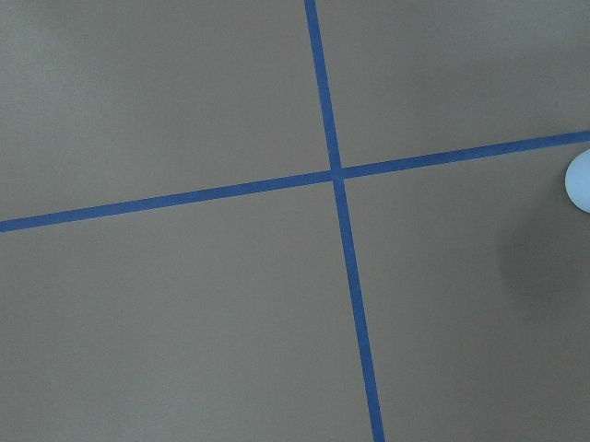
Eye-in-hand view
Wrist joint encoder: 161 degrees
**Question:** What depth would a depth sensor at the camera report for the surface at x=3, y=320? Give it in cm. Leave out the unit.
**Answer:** 39.1

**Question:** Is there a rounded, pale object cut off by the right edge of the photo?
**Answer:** Yes

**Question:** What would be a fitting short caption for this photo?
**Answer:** Blue lines crossing on grey

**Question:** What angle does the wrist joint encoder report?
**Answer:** 161 degrees

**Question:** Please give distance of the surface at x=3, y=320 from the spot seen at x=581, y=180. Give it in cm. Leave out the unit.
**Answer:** 52.7

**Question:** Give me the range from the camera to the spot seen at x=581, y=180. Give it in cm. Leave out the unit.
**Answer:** 36.0

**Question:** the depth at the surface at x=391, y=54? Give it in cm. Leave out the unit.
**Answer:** 39.1

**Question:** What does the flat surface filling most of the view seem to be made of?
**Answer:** Possibly tile, with grout lines

